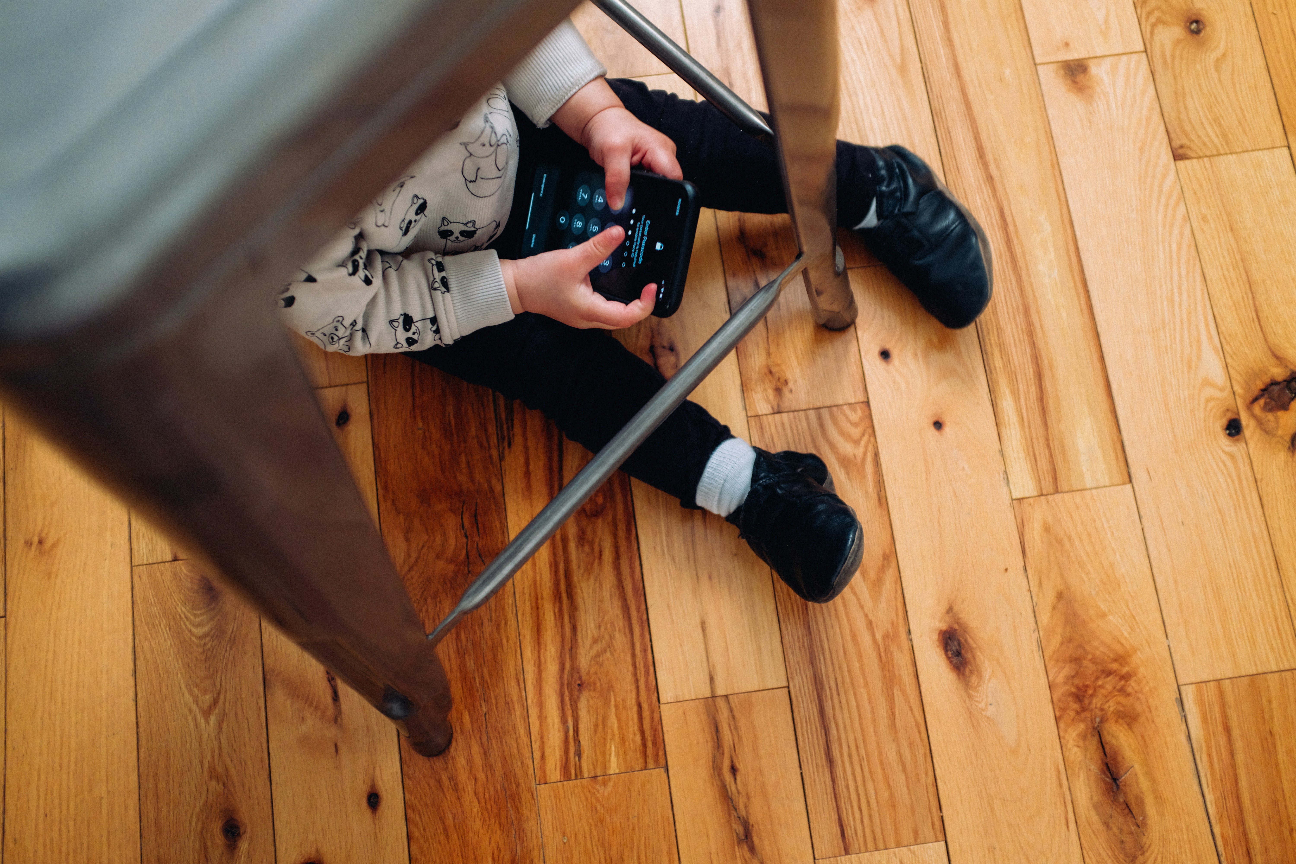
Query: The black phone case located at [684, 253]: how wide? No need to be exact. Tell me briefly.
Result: It measures about 9 cm.
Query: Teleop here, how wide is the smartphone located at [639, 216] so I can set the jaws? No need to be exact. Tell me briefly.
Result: Best guess: 8 cm.
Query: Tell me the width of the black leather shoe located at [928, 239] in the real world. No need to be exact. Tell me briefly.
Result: 7 cm wide.
